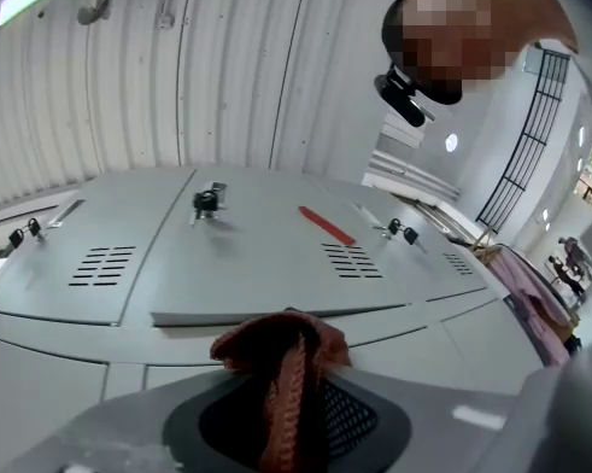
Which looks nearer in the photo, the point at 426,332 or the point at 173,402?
the point at 173,402

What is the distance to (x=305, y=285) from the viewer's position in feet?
0.501

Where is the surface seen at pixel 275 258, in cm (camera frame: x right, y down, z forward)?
(-1.9, 2.1, 16.7)

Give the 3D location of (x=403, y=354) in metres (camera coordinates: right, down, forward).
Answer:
(0.094, 0.095, 0.124)

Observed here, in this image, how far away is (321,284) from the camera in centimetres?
15.9

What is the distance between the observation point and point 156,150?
0.540 metres

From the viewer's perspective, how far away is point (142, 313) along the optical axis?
0.097m

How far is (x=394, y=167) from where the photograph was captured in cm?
123.9

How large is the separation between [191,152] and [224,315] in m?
0.678

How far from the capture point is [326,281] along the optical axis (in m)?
0.163

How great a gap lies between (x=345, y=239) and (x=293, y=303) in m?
0.126

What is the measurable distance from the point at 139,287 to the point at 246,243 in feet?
0.349

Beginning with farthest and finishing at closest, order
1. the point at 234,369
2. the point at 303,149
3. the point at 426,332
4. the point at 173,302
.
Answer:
1. the point at 303,149
2. the point at 426,332
3. the point at 173,302
4. the point at 234,369

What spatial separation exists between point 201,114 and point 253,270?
0.655 metres

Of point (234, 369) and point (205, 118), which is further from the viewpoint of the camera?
point (205, 118)

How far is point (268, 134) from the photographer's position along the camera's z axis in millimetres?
630

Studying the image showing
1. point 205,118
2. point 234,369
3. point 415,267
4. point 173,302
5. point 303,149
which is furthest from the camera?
point 303,149

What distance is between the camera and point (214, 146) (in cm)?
59.6

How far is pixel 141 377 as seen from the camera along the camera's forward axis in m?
0.062

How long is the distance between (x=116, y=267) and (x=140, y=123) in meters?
0.665

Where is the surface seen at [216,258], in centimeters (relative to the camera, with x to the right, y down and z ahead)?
(-6.9, 1.8, 14.7)

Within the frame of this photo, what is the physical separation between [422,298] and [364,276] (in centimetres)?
8.2

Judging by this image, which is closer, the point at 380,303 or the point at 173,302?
the point at 173,302
